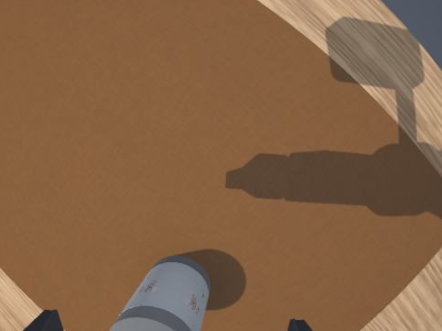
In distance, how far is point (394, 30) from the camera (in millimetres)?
236

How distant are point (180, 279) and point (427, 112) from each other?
27.7 cm

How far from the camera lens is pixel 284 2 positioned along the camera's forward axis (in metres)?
0.243

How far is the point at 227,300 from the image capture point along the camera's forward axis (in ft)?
0.928

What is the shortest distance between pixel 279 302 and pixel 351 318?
8.6 centimetres

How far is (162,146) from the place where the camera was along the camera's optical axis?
0.268 m

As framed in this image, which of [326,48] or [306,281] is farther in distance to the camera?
[306,281]

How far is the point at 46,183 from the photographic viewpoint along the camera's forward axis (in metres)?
0.284

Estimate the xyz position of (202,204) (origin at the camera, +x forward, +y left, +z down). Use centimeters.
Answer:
(27.2, 1.7, 3.5)

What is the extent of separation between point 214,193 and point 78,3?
24.0 centimetres

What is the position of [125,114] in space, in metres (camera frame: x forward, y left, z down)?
(0.267, 0.088, -0.048)

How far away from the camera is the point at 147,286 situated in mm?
223

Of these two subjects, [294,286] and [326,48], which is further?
[294,286]

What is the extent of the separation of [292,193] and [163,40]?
18.1cm

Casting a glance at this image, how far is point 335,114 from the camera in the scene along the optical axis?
25.2 centimetres

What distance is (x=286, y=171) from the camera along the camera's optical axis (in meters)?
0.262

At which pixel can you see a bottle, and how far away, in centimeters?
(157, 330), 17.2 centimeters
